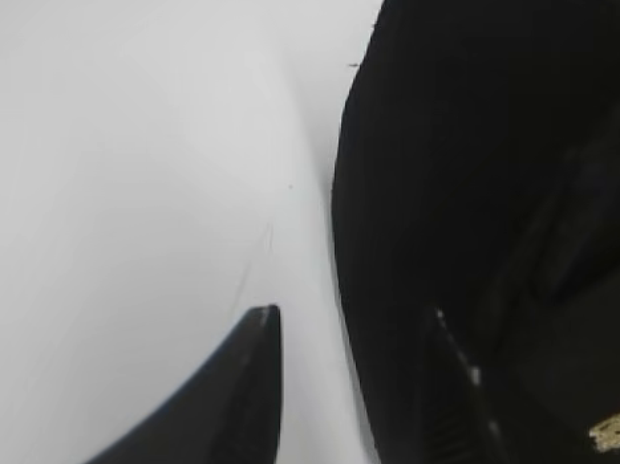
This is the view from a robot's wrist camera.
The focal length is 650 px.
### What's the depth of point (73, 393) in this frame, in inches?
About 9.4 in.

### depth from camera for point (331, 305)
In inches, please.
It's 9.8 in away.

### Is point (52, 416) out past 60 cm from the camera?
no

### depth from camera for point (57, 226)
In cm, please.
The depth is 27.4 cm.

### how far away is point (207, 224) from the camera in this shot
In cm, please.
The depth is 26.9 cm.

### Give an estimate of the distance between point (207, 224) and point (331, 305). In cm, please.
It's about 6.2 cm.

